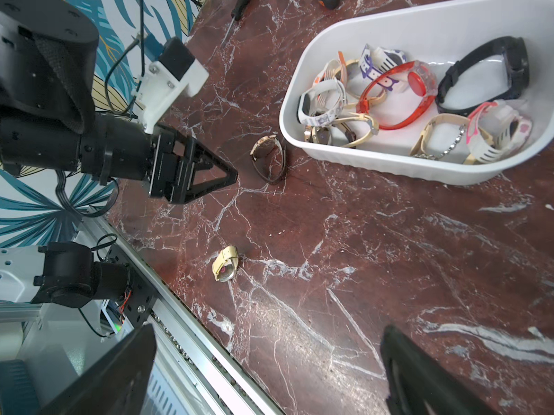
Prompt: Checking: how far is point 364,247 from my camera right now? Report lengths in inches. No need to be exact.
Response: The camera is 11 in from point 364,247.

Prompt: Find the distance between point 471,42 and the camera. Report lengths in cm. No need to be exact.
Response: It's roughly 26 cm from the lens.

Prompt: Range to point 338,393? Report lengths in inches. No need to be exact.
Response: Point 338,393 sits about 10 in away.

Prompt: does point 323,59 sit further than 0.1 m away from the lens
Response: yes

